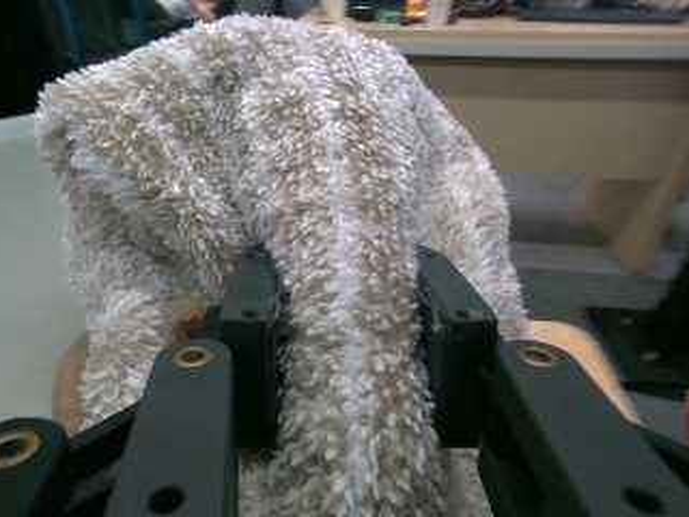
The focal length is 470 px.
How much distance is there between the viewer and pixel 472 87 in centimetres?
139.2

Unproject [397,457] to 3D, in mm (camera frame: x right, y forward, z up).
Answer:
(8, 76, -32)

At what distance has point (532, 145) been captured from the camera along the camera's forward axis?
1.481 meters

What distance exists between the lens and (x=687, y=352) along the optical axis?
1327 millimetres

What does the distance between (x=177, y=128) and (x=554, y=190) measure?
7.796ft

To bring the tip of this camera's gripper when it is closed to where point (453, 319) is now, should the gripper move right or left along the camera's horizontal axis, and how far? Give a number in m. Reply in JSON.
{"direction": "right", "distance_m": 0.019}

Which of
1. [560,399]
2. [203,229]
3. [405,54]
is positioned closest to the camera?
[560,399]

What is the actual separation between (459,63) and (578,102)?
1.203 ft

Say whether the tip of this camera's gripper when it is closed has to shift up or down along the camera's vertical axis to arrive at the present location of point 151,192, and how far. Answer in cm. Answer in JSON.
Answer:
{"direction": "up", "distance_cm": 2.0}

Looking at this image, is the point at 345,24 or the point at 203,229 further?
the point at 345,24

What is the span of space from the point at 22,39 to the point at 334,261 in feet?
4.485

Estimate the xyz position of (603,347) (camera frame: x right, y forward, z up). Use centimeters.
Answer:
(71.1, 135.8, -24.7)

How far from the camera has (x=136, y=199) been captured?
0.095m

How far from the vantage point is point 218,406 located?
0.060 meters

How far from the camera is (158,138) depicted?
0.097 metres

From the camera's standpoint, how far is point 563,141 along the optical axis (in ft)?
4.841

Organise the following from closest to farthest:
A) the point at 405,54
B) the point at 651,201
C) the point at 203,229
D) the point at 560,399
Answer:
1. the point at 560,399
2. the point at 203,229
3. the point at 405,54
4. the point at 651,201

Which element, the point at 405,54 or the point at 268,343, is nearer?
the point at 268,343

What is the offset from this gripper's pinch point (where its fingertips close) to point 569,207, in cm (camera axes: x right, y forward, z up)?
(96.0, 198.6, 22.4)

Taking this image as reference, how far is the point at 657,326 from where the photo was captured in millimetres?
1338

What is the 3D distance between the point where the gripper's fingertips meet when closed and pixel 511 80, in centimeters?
145.0

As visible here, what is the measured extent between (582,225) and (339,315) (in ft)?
6.995

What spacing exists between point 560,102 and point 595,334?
678mm

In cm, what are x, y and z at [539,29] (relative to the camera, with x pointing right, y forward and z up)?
(54.3, 136.3, 64.5)

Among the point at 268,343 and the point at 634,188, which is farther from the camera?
the point at 634,188

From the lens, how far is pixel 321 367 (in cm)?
8.0

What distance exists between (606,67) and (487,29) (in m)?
0.342
